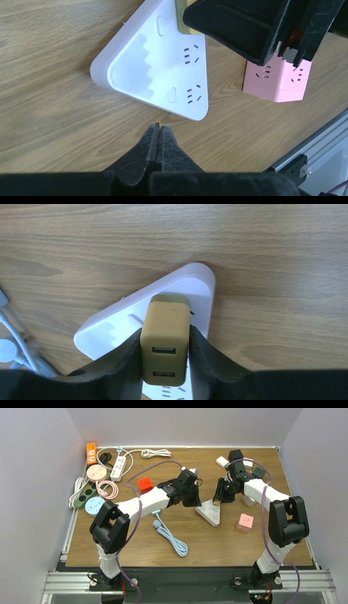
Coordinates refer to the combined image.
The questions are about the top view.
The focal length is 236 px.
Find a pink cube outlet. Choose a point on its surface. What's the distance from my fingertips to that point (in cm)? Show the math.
Where the fingertips would meet: pixel (160, 129), depth ≈ 14.9 cm
Pink cube outlet: pixel (277, 78), depth ≈ 28.2 cm
Ahead = object depth − fingertip depth = 28.2 − 14.9 = 13.3 cm
Right of the fingertips ≈ 13.5 cm
Down from the fingertips ≈ -4.6 cm
Distance = √(ahead² + right² + down²) = √(13.3² + 13.5² + (-4.6)²) = 19.5 cm
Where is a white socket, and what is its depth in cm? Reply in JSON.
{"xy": [150, 70], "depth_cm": 20.5}
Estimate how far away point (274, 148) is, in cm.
42.0
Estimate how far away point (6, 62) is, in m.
0.18
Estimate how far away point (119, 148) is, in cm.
25.9
